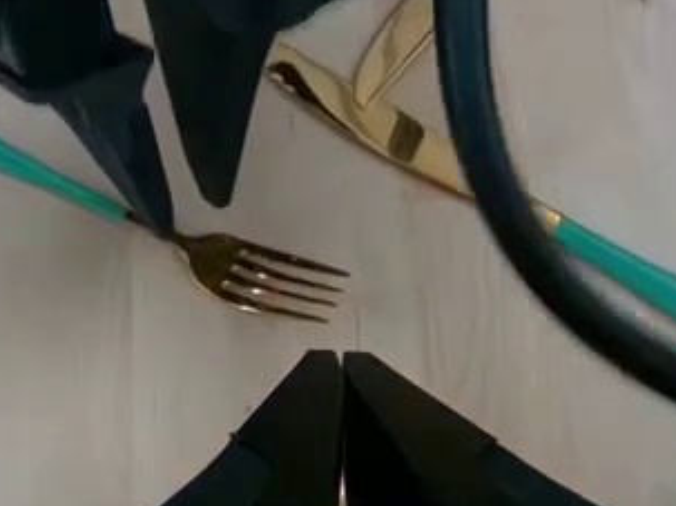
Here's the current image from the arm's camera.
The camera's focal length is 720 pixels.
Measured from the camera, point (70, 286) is 23 cm away.
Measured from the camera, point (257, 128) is 26 cm away.
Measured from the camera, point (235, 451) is 7 cm away.
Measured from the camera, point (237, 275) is 24 cm away.
